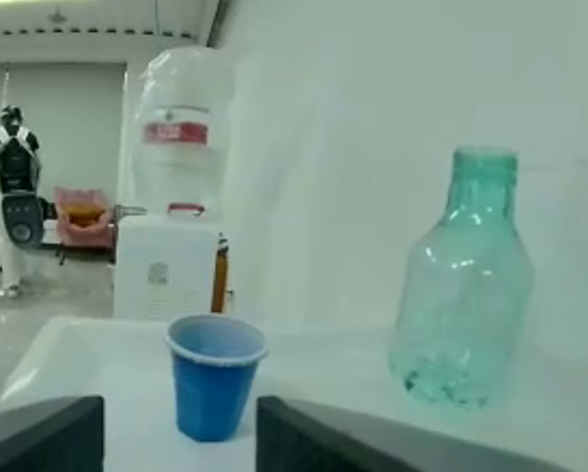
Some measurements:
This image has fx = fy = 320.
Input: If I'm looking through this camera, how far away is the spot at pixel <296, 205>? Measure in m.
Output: 1.07
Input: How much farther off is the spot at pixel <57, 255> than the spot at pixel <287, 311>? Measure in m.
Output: 2.11
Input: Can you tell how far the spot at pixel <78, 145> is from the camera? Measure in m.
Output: 3.40
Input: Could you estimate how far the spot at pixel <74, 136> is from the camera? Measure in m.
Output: 3.37
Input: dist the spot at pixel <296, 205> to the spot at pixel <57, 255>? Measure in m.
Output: 3.51
